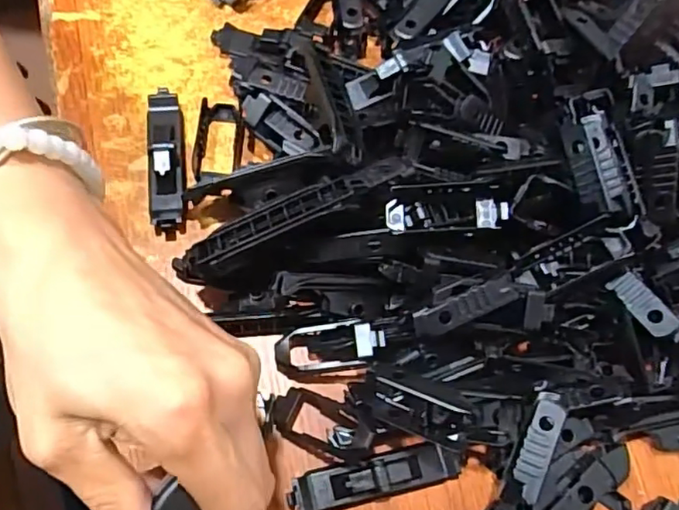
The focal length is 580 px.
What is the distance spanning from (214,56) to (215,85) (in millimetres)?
20

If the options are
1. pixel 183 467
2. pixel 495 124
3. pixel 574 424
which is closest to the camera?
pixel 183 467

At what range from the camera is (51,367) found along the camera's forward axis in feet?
0.516

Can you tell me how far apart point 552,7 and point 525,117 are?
0.060m

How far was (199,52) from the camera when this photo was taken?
338 millimetres

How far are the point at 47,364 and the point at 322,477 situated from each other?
141 mm

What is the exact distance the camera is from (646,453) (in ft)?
0.907

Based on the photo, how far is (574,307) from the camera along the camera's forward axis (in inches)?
10.35

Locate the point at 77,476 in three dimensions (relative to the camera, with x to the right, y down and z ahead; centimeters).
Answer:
(-7.8, 6.5, 16.3)

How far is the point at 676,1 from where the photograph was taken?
304 mm

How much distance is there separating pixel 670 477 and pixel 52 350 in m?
0.275

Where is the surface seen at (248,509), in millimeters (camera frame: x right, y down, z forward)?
(-27, 74, 163)

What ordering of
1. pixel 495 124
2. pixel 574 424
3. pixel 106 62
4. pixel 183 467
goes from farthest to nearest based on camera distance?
1. pixel 106 62
2. pixel 495 124
3. pixel 574 424
4. pixel 183 467

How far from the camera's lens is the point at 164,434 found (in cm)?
15.1

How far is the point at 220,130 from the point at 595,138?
18.7 cm

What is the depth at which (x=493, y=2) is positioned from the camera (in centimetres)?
33.3

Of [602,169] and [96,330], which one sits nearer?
[96,330]

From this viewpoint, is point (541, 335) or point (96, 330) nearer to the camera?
point (96, 330)

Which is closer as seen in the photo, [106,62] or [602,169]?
[602,169]

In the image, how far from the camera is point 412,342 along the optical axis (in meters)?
0.263

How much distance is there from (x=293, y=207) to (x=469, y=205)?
0.080 metres

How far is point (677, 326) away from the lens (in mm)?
245

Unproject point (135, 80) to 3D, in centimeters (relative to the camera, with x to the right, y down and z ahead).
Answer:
(-11.4, -9.6, 32.9)
